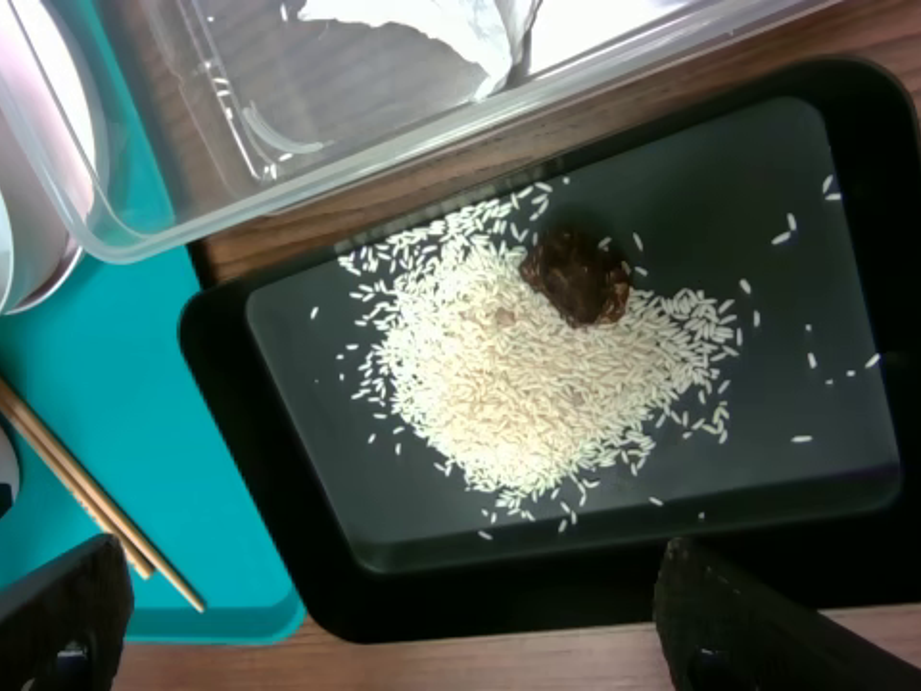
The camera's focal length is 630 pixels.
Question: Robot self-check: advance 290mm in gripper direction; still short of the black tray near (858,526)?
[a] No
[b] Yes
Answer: [a]

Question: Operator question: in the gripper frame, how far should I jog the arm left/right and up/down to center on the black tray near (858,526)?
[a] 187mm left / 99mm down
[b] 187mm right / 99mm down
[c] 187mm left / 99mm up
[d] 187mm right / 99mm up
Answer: [b]

